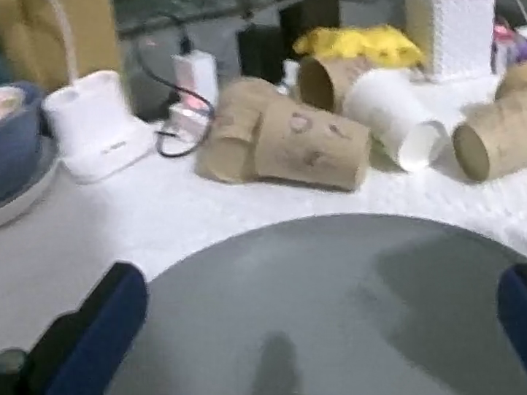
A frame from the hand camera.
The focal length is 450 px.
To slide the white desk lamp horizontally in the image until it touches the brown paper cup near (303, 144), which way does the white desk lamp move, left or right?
Right.
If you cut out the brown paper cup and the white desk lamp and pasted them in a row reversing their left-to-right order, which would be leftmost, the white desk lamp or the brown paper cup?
The brown paper cup.
